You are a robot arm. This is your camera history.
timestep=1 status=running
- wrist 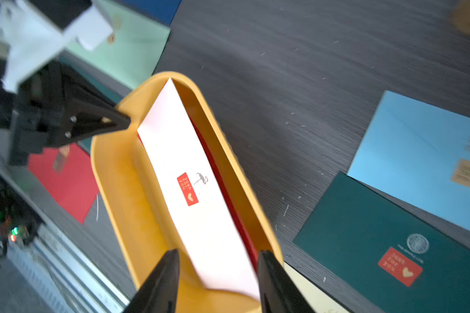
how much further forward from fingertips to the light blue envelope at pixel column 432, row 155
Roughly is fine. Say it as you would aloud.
Fourteen centimetres.
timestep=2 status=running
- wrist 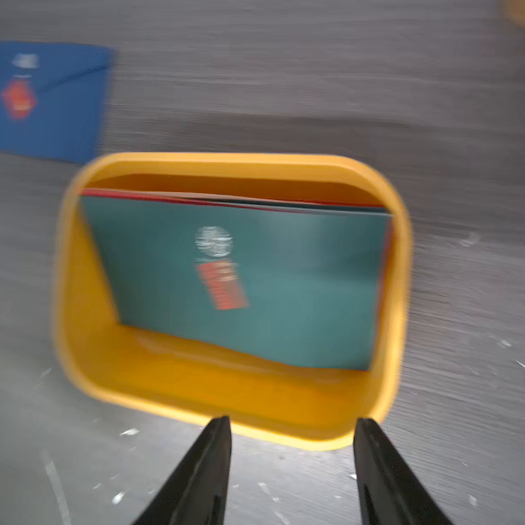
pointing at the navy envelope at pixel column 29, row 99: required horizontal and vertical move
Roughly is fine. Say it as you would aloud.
Thirty centimetres to the left, nine centimetres up.
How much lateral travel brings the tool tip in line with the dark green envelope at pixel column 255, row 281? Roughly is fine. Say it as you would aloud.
Three centimetres to the left.
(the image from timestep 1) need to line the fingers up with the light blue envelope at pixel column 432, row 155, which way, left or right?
Right.
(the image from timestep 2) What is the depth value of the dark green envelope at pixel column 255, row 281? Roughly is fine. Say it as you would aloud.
Nineteen centimetres.
